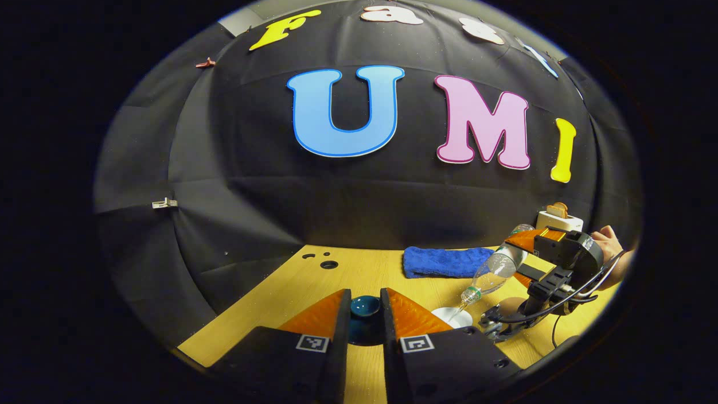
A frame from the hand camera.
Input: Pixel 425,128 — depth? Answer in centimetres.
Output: Roughly 42.3 centimetres from the viewpoint.
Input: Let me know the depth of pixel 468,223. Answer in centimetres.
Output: Roughly 50.3 centimetres from the viewpoint.
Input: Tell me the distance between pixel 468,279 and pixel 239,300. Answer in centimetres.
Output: Looks like 55.5 centimetres.
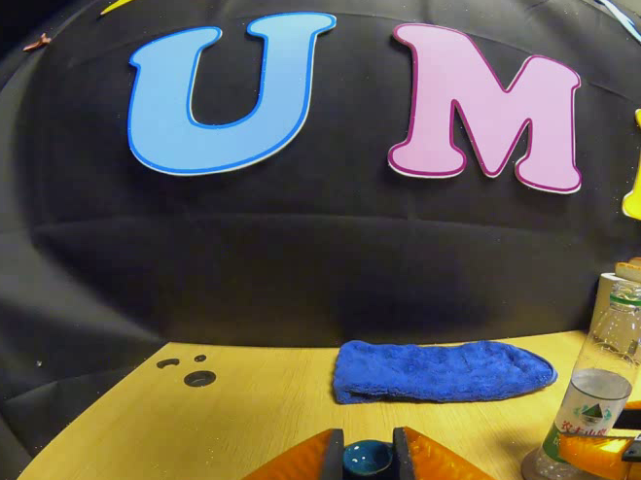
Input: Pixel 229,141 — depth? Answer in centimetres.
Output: Roughly 39.9 centimetres from the viewpoint.
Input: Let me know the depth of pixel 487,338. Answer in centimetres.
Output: Roughly 49.2 centimetres from the viewpoint.
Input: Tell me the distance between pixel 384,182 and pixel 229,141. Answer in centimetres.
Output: Looks like 22.2 centimetres.
